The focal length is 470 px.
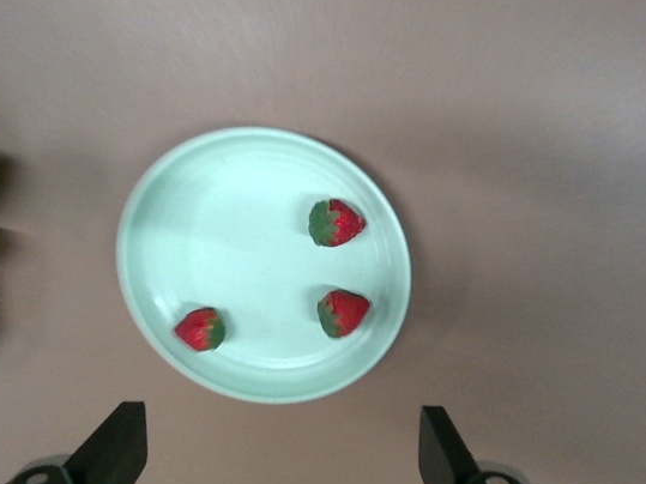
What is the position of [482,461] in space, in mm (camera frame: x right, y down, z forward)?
(129, 178, 371)

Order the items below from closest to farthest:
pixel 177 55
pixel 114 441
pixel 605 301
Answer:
1. pixel 114 441
2. pixel 177 55
3. pixel 605 301

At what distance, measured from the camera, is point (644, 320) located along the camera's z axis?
0.320 meters

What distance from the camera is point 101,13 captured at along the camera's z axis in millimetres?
291

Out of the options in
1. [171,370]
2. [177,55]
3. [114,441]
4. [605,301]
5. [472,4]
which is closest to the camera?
[114,441]

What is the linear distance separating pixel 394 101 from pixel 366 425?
0.818 ft

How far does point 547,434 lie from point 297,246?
0.798ft

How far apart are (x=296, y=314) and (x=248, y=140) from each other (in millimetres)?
129

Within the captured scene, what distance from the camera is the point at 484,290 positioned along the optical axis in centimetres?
32.5

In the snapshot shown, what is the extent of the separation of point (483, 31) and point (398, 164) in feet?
0.294

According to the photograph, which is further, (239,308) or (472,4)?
(239,308)

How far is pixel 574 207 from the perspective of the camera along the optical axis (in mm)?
300

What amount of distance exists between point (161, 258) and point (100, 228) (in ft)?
0.177

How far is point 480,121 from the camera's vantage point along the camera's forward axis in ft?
0.950

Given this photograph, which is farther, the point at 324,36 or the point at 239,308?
the point at 239,308

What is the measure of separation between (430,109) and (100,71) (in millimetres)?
215

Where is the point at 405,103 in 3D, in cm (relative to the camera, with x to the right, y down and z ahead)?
(5.1, -8.5, 29.1)

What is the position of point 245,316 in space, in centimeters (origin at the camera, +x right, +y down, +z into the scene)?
(-5.8, 5.6, 34.5)

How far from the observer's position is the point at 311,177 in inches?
12.02

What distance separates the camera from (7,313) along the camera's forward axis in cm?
37.3

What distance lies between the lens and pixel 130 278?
0.323 meters

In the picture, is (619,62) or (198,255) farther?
(198,255)

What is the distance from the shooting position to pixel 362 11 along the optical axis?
0.277 meters
